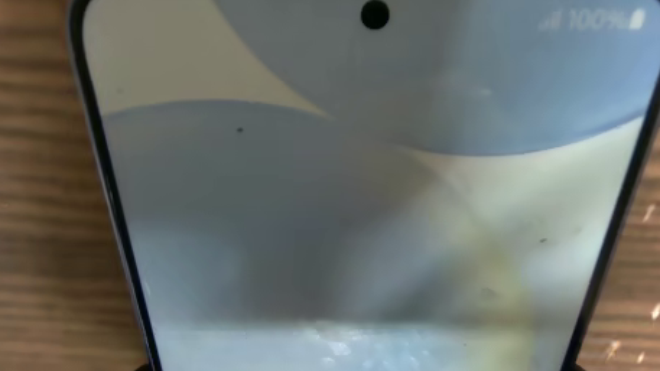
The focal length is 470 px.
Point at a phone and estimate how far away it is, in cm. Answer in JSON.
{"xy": [373, 126], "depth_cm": 6.3}
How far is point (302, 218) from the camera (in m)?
0.069
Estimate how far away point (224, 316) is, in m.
0.077
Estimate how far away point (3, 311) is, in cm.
9.5
